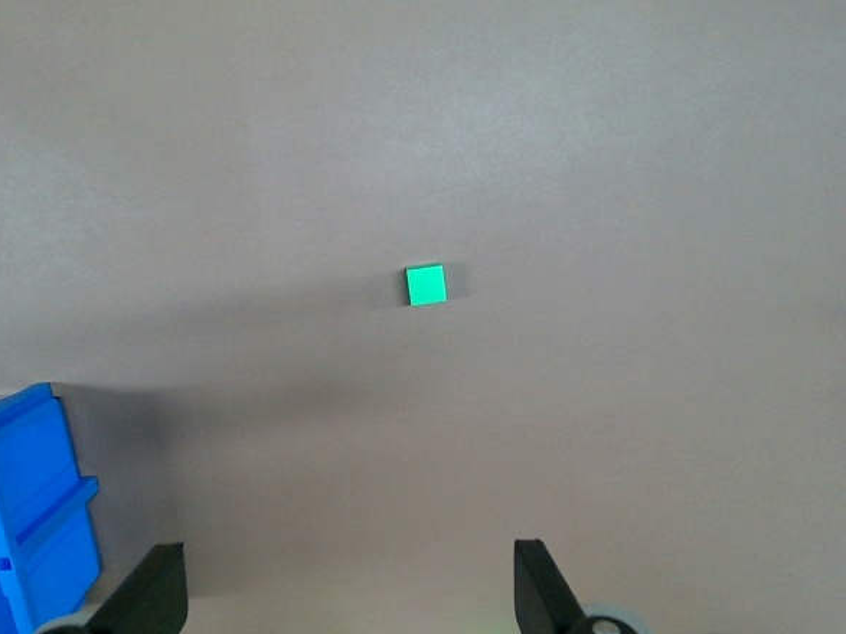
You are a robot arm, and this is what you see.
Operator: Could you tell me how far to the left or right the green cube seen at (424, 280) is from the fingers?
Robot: 5.0 centimeters right
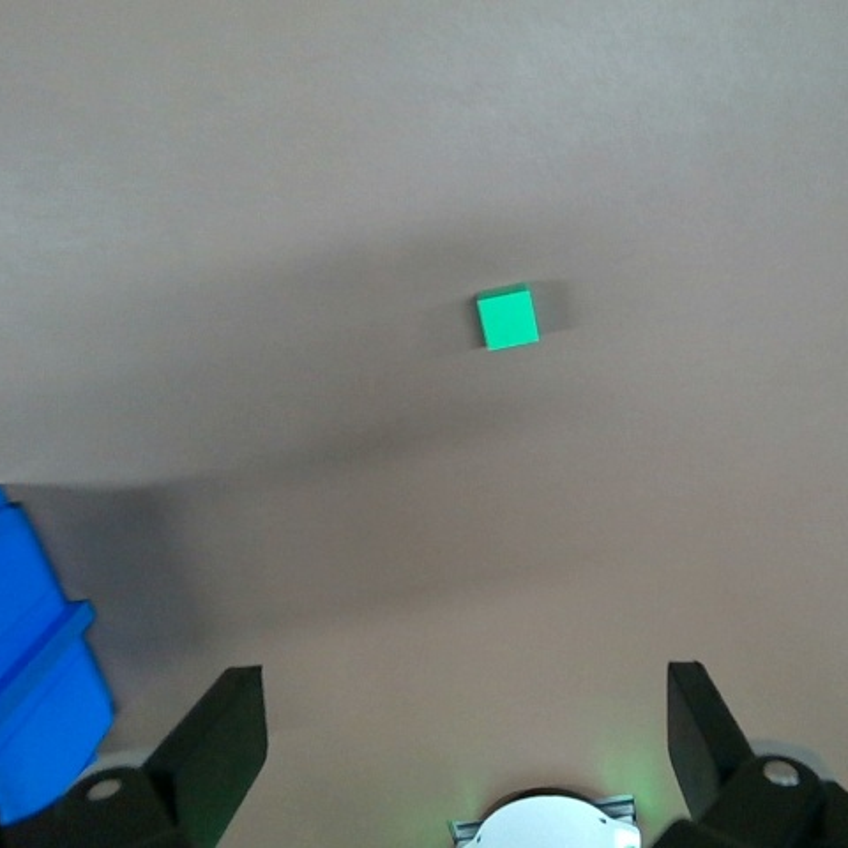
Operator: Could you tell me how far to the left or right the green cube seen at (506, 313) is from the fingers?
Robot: 0.9 centimeters right
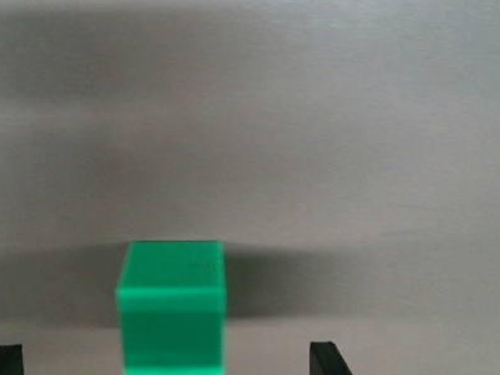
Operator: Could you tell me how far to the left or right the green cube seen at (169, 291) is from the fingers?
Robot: 0.1 centimeters right
